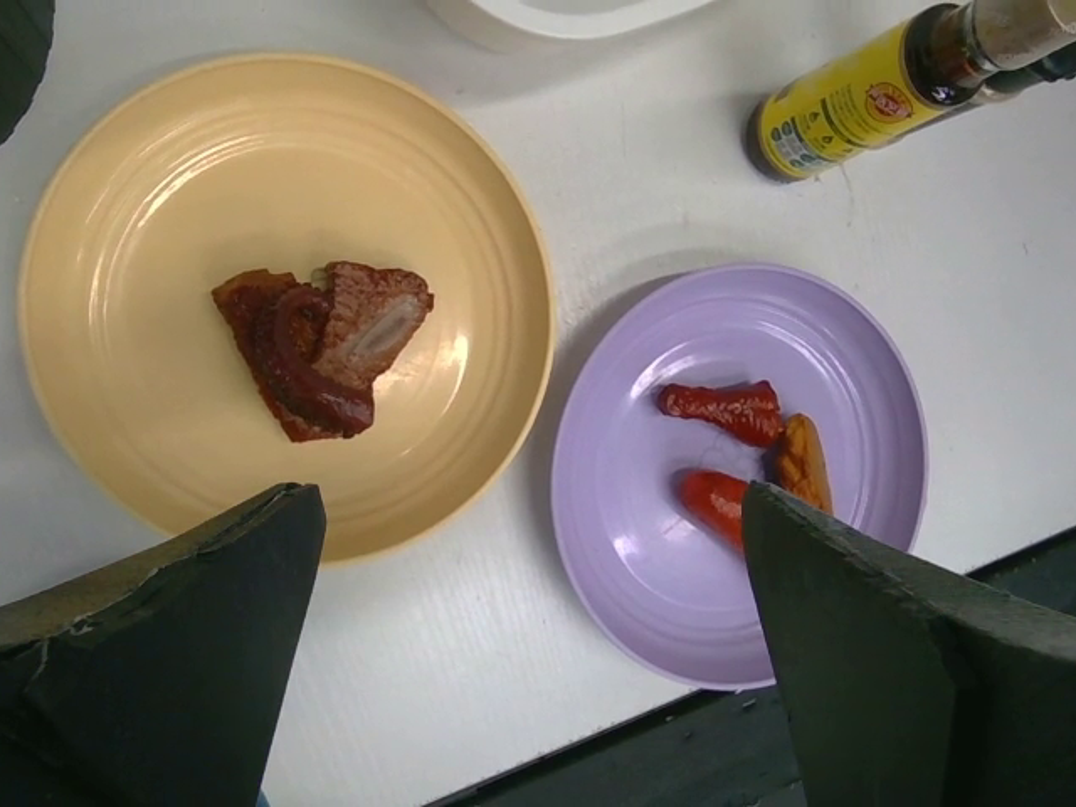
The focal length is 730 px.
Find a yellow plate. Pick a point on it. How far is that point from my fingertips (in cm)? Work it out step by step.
Where the fingertips would meet: at (529, 502), depth ≈ 14.9 cm
Yellow plate: at (286, 163), depth ≈ 29.7 cm
Ahead = object depth - fingertip depth = 29.7 - 14.9 = 14.8 cm
Right of the fingertips ≈ -10.1 cm
Down from the fingertips ≈ -12.0 cm
Total distance = √(ahead² + right² + down²) = √(14.8² + (-10.1)² + (-12.0)²) = 21.6 cm
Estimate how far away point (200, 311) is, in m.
0.29
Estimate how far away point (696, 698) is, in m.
0.37
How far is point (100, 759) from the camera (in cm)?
7.5
